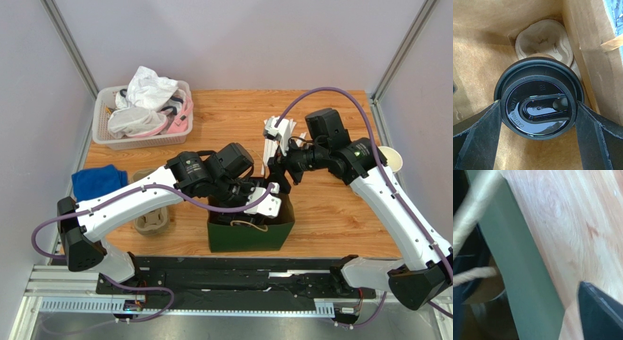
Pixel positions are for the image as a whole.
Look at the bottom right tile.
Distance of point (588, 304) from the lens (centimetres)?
13.0 cm

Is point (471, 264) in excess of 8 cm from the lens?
yep

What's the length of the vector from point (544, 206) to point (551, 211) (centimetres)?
1.2 cm

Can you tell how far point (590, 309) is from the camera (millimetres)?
126 mm

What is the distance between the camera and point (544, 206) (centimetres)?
41.2 cm

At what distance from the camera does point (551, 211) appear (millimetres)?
411 mm

